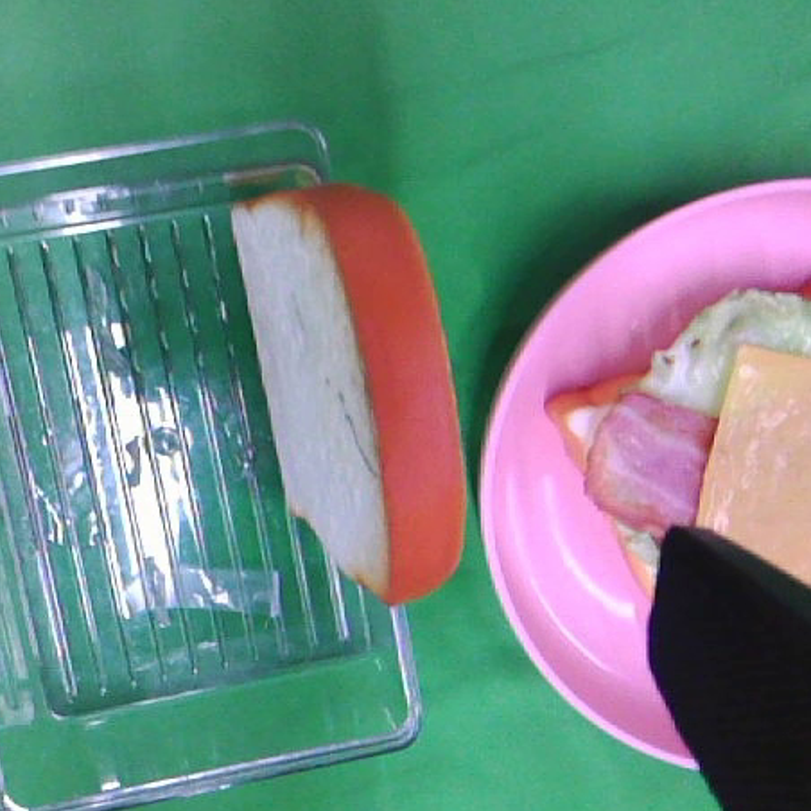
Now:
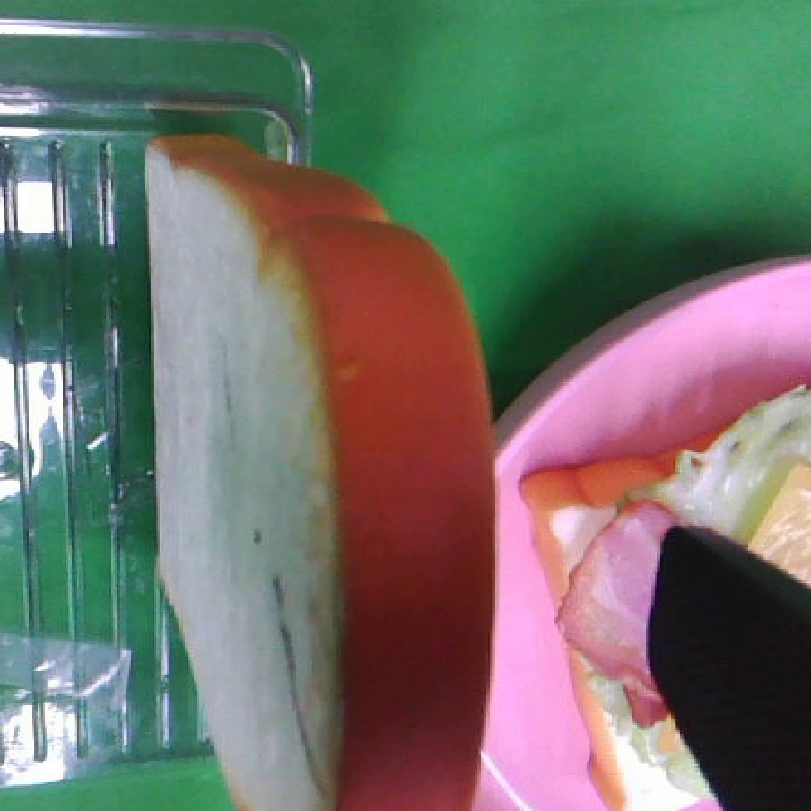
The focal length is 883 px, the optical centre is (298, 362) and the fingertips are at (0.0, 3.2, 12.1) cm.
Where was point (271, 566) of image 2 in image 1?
[336, 390]
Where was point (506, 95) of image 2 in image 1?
[471, 132]
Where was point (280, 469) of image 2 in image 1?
[328, 328]
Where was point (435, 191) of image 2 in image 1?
[432, 205]
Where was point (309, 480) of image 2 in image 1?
[340, 317]
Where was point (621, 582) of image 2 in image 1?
[629, 455]
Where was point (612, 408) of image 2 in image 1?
[604, 338]
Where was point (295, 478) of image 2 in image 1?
[334, 323]
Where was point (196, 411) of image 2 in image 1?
[288, 355]
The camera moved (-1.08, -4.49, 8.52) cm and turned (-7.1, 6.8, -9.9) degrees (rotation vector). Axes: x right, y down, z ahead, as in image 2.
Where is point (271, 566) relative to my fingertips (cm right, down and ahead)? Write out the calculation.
Match in image 1: (336, 390)
Lens distortion: small
Without the rotation = (336, 390) rotated by (7.1, -6.8, 9.9) degrees = (235, 278)
Parallax in y = 278 - 566 = -288 px
Pixels from centre = 278 - 362 = -84 px
Depth = (focal length × move down - pixels from centre × move ahead) / parallax = (883 × (-4.49) - (-84) × 8.52) / (-288) = (-3964.67 - (-715.68)) / (-288) = -3248.99 / (-288) = 11.3 cm
Right of the camera = (x - centre x) × depth / focal length = (271 - 298) × 11.3 / 883 = -0.3 cm
Down from the camera = (y - centre y) × depth / focal length = (566 - 362) × 11.3 / 883 = 2.6 cm
From the fingertips = (right, down, depth) - fingertips = (-0.3, 2.6, 11.3) - (0.0, 3.2, 12.1) = (-0.3, -0.6, -0.8) cm
Between the fingers? yes
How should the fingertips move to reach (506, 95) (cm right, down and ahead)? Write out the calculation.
Match in image 1: (471, 132)
Lens distortion: small
Without the rotation = (471, 132) rotated by (7.1, -6.8, 9.9) degrees = (416, 42)
Parallax in x = 416 - 506 = -90 px
Pixels from centre = 416 - 298 = 118 px
Depth = (focal length × move right - pixels from centre × move ahead) / parallax = (883 × (-1.08) - 118 × 8.52) / (-90) = (-953.64 - 1005.36) / (-90) = -1959 / (-90) = 21.8 cm
Right of the camera = (x - centre x) × depth / focal length = (506 - 298) × 21.8 / 883 = 5.1 cm
Down from the camera = (y - centre y) × depth / focal length = (95 - 362) × 21.8 / 883 = -6.6 cm
From the fingertips = (right, down, depth) - fingertips = (5.1, -6.6, 21.8) - (0.0, 3.2, 12.1) = (5.1, -9.8, 9.7) cm
Between the fingers? no
